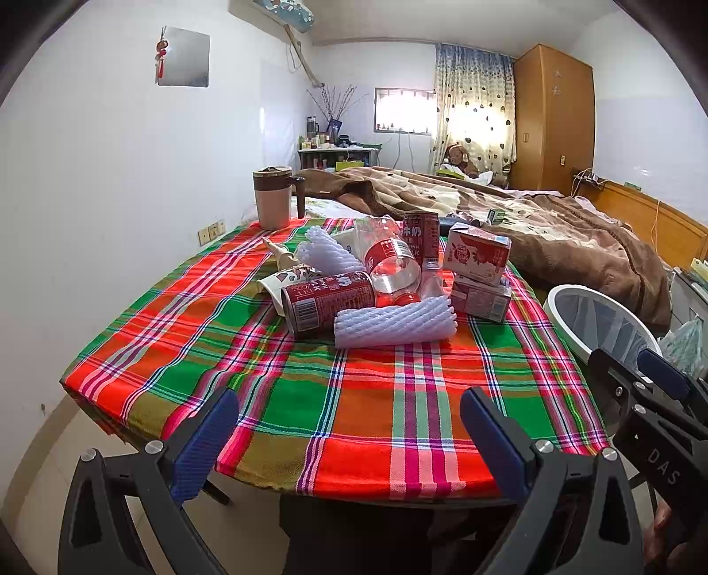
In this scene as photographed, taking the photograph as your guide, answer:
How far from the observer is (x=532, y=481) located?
0.053m

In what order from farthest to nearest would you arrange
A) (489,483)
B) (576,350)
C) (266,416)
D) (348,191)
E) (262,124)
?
(262,124) → (348,191) → (576,350) → (266,416) → (489,483)

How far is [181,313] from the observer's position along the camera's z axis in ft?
0.956

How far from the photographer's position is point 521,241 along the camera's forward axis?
692mm

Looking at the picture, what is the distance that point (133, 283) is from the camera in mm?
940

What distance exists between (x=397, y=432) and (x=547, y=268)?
0.762 m

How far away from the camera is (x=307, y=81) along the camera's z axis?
202.0 centimetres

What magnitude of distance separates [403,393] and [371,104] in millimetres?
3008

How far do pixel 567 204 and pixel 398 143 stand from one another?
70.89 inches

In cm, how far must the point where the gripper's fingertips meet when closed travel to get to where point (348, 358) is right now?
10.5

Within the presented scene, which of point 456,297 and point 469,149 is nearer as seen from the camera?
point 456,297

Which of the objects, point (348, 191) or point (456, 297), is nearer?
point (456, 297)

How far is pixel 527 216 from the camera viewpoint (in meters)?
1.102

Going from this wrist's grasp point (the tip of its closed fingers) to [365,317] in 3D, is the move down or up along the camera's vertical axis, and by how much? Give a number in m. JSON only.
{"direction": "up", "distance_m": 0.029}

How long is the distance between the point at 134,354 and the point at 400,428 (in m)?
0.273

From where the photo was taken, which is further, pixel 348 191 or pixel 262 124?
pixel 262 124

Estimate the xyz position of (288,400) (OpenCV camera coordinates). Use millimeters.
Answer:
(-47, 68, 196)

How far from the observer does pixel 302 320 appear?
0.241 meters

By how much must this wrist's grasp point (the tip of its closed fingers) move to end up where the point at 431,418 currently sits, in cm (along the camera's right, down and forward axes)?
(5.8, 4.3, 4.9)

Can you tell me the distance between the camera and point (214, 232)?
1.450 meters

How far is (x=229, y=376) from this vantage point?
0.212 metres

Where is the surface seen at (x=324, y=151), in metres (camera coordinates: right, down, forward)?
(-0.257, -1.542, 2.314)

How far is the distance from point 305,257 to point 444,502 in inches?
9.60

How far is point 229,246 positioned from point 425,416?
1.532 feet

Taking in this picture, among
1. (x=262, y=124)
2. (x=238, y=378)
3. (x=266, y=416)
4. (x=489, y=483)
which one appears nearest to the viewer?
(x=489, y=483)

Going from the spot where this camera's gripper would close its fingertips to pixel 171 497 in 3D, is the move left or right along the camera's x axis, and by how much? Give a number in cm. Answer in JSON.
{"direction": "left", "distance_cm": 4.3}

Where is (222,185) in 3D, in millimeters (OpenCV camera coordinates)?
(-788, -771, 1415)
